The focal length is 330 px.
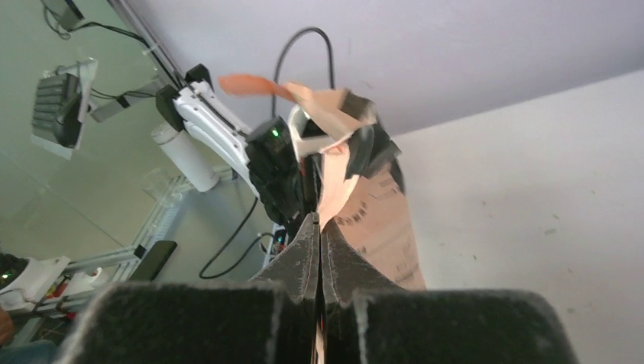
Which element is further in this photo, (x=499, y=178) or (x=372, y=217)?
(x=499, y=178)

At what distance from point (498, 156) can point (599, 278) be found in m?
0.267

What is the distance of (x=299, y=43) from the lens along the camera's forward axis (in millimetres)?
722

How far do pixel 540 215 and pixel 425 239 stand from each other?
0.574 feet

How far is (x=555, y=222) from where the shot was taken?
18.85 inches

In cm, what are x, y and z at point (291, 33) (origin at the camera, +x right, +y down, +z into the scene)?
(-6.6, -32.1, 70.9)

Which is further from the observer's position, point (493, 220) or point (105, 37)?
point (105, 37)

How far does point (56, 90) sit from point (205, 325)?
893mm

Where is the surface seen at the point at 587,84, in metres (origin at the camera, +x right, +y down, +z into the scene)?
(0.584, -0.215, 0.714)

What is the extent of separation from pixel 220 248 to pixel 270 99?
377 millimetres

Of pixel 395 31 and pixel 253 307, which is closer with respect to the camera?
pixel 253 307

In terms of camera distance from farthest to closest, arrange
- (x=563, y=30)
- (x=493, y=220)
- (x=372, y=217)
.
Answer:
1. (x=563, y=30)
2. (x=493, y=220)
3. (x=372, y=217)

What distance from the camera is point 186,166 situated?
2.873 feet

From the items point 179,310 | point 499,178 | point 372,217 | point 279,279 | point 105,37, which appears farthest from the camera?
point 105,37

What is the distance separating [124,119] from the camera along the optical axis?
2.887 ft

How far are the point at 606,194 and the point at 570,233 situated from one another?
90 mm

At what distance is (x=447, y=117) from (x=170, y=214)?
784 millimetres

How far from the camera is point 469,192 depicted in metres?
0.580

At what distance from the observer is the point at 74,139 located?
2.012 ft

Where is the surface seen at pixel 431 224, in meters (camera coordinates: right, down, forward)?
(0.188, 0.074, 0.564)

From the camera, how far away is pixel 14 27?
89.7 centimetres

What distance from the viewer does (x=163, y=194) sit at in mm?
970

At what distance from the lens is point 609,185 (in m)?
0.487
